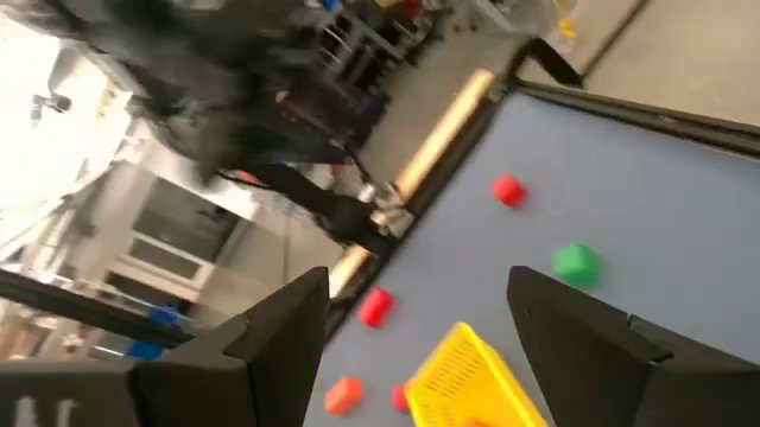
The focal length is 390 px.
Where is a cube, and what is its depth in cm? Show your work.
Position in the image: (344, 395)
Opposite edges: (334, 386), (354, 406)
Apparent size = √((354 - 334)² + (406 - 386)²) = 28 px
Real size ≈ 4.5 cm
Distance = focal length × real size / apparent size = 390 × 4.5 / 28 = 62.7 cm
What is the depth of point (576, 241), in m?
0.418
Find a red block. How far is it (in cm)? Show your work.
Position in the image: (375, 307)
Opposite edges: (365, 324), (387, 291)
Apparent size = √((387 - 365)² + (324 - 291)²) = 40 px
Real size ≈ 6.6 cm
Distance = focal length × real size / apparent size = 390 × 6.6 / 40 = 64.3 cm
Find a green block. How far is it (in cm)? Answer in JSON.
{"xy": [576, 260], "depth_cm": 37.2}
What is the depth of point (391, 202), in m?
0.796
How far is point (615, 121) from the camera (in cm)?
44.9
